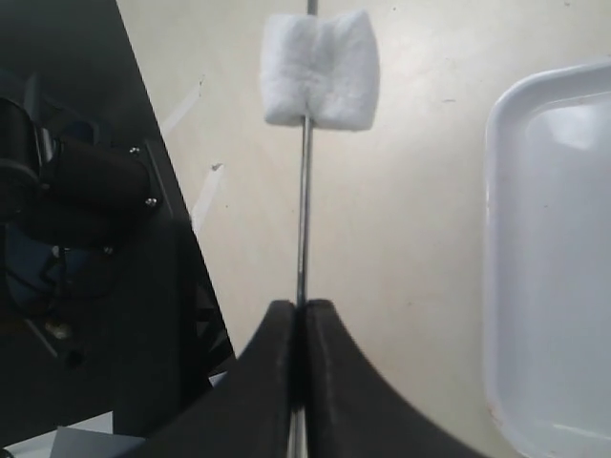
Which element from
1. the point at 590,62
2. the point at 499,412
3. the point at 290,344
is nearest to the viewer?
the point at 290,344

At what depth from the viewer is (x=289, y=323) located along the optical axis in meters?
0.10

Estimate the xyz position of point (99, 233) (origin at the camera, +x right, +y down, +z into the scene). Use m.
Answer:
(-0.189, 0.022, 0.439)

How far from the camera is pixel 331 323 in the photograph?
0.335 ft

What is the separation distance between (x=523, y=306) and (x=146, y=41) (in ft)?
1.74

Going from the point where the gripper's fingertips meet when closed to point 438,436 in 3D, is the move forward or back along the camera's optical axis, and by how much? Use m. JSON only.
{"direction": "back", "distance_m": 0.056}

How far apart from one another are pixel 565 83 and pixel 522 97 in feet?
0.07

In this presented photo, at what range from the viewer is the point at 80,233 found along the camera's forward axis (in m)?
0.43

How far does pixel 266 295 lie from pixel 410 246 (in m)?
0.12

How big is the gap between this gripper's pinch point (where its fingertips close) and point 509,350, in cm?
15.6

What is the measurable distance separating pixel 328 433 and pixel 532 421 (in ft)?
0.65

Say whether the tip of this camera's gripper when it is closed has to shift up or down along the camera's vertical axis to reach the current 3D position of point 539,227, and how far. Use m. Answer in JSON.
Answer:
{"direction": "up", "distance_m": 0.022}

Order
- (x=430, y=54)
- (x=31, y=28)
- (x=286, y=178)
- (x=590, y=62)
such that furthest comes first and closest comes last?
1. (x=31, y=28)
2. (x=286, y=178)
3. (x=430, y=54)
4. (x=590, y=62)

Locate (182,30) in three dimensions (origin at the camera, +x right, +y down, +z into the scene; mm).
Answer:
(-138, -204, 539)

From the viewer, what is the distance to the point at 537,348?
0.751ft

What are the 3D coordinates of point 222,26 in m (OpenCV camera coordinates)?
(-0.084, -0.189, 0.488)

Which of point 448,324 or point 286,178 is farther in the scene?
point 286,178

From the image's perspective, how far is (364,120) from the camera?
10.4 centimetres

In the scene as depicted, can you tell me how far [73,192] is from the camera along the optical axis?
0.40 meters

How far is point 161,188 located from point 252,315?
163 mm

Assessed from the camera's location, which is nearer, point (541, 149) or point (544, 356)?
point (544, 356)

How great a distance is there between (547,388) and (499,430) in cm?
3.0

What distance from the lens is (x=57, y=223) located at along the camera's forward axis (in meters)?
0.41

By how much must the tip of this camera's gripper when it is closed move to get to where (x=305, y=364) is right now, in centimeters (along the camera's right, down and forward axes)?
(0.1, 0.3, -1.5)

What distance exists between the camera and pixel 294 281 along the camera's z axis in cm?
33.4

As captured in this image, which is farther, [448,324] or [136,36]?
[136,36]

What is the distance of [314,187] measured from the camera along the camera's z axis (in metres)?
0.35
